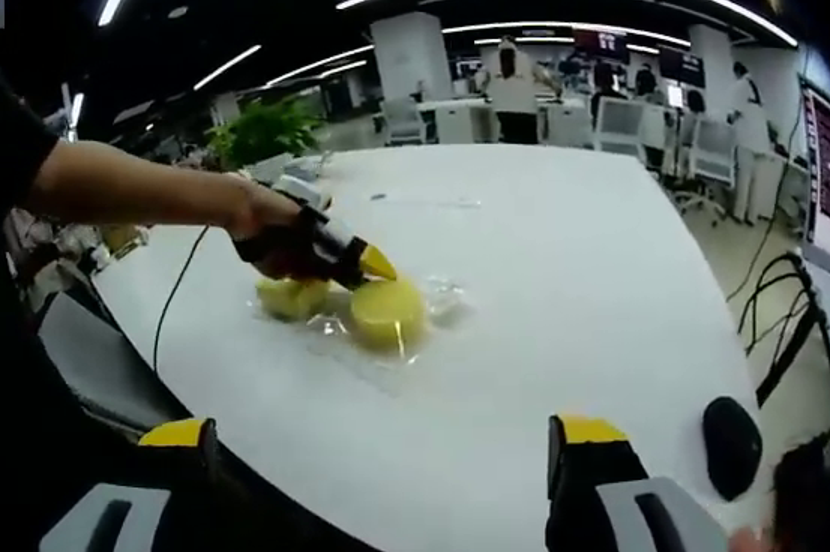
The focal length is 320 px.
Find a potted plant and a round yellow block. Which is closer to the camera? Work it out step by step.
Potted plant: pixel (266, 131), depth ≈ 83.9 cm
Round yellow block: pixel (386, 306), depth ≈ 33.1 cm
Comparison: 33.1 < 83.9
Closer: round yellow block
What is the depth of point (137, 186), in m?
0.24
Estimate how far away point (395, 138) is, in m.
3.28
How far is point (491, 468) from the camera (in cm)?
20.0
